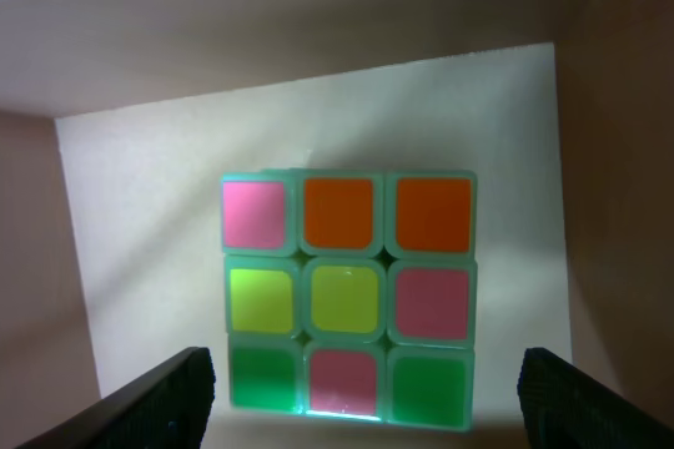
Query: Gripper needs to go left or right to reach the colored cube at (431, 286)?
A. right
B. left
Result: A
